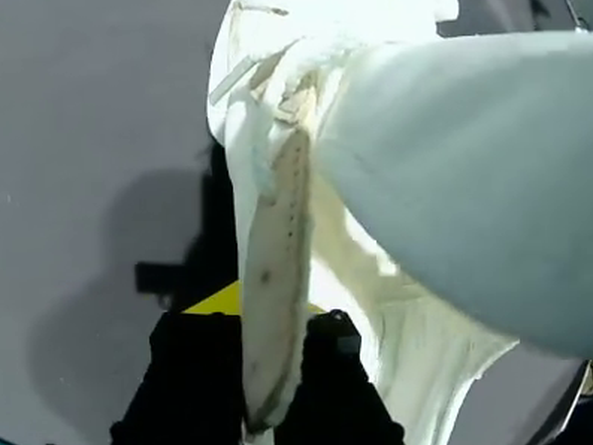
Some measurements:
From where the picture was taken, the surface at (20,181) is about 133 millimetres away.
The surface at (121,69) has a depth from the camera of 140 millimetres.
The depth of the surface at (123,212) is 148 millimetres.
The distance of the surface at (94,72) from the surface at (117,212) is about 82 millimetres.
